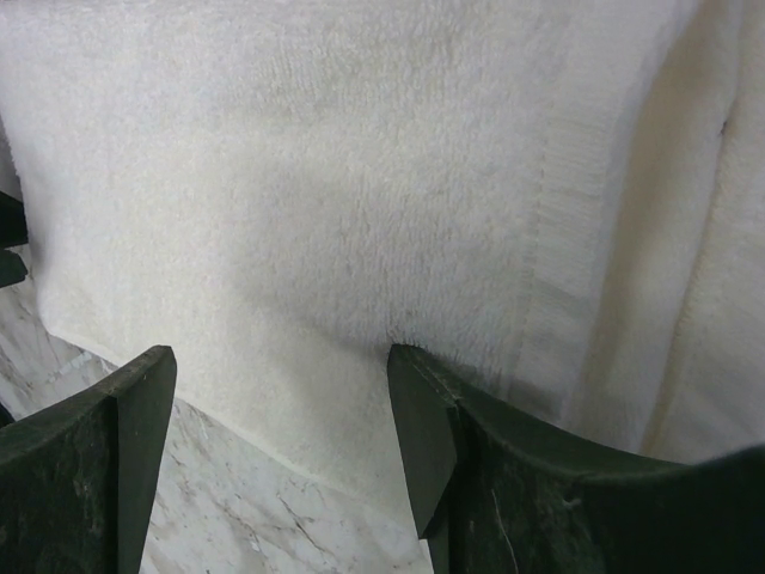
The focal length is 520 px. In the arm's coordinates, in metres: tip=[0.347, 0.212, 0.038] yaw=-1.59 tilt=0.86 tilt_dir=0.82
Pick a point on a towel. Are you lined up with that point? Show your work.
Towel: pixel (336, 178)
Spot straight below the gripper: (320, 335)
Offset right in the image ≈ 0.007 m
Offset up in the image ≈ 0.049 m
Image right, in the arm's axes = (cos(yaw), sin(yaw)) = (cos(-1.59), sin(-1.59)) = (-0.019, -1.000)
Image up, in the arm's axes = (-sin(yaw), cos(yaw)) = (1.000, -0.019)
Move = offset right * image right + offset up * image up = 0.007 * (-0.019, -1.000) + 0.049 * (1.000, -0.019) = (0.049, -0.008) m
Target = tip + move = (0.347, 0.212) + (0.049, -0.008) = (0.396, 0.204) m
Length of the move = sqrt(0.049^2 + (-0.008)^2) = 0.050 m
Lined up (within 0.02 m)? 0.050 >= 0.02, so no
